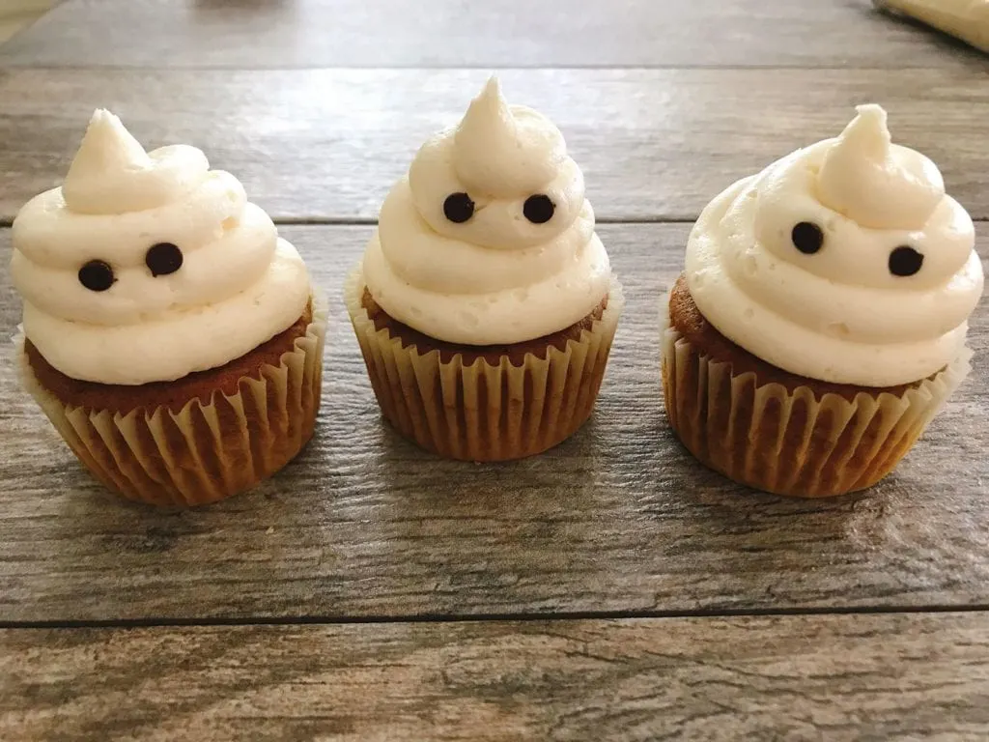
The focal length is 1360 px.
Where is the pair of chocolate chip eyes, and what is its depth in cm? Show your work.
Location: (897, 256)
Endpoints: (790, 234), (921, 265)
Span in pixels = √((921 - 790)² + (265 - 234)²) = 135 px
Real span ≈ 2.9 cm
Depth = focal length × real span / span in pixels = 1360 × 2.9 / 135 = 29.2 cm
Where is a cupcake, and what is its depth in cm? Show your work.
Location: (165, 322)
Endpoints: (85, 134), (240, 491)
Span in pixels = √((240 - 85)² + (491 - 134)²) = 389 px
Real span ≈ 8.6 cm
Depth = focal length × real span / span in pixels = 1360 × 8.6 / 389 = 30.1 cm
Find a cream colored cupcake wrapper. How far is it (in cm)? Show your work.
Location: (198, 428)
Endpoints: (79, 455), (317, 405)
Span in pixels = √((317 - 79)² + (455 - 405)²) = 243 px
Real span ≈ 5.7 cm
Depth = focal length × real span / span in pixels = 1360 × 5.7 / 243 = 31.9 cm
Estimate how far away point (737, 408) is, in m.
0.316
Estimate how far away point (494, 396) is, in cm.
32.1
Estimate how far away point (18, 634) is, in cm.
29.9
